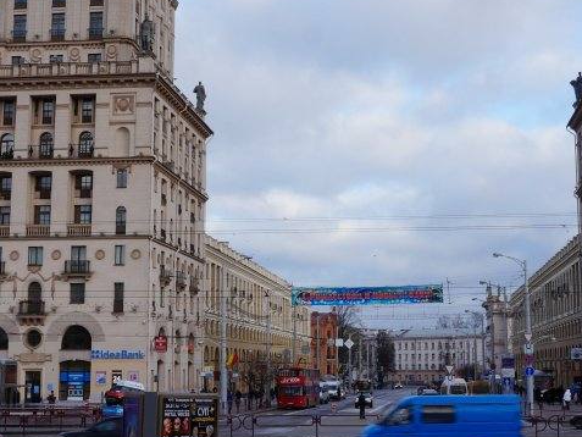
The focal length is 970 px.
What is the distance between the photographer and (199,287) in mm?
80382

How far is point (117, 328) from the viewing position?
6670cm

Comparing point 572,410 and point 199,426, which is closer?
point 199,426

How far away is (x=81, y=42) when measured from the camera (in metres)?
72.9

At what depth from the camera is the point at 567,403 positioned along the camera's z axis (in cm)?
6446

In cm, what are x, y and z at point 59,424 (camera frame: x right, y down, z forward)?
(-1150, 1020, 4908)

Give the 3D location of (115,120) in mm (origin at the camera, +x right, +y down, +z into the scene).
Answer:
(-12461, -6997, 69509)

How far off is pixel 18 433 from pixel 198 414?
33369mm

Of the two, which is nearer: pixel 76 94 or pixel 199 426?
pixel 199 426

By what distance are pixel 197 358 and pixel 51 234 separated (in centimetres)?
1729

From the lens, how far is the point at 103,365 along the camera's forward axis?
6648 centimetres

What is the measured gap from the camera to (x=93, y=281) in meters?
67.6

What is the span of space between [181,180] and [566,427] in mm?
37127

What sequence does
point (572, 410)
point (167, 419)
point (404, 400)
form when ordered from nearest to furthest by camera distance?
1. point (167, 419)
2. point (404, 400)
3. point (572, 410)

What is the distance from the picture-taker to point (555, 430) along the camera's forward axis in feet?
154

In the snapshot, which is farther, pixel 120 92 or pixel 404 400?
pixel 120 92

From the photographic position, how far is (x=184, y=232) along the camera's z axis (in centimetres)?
7749

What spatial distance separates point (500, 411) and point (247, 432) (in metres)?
17.8

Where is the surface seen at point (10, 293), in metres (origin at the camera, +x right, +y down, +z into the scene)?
(-19.48, 5.20, 68.57)

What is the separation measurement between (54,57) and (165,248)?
652 inches

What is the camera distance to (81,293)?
222 ft

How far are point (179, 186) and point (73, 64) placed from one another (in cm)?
1251

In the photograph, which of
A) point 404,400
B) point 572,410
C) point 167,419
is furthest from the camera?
point 572,410
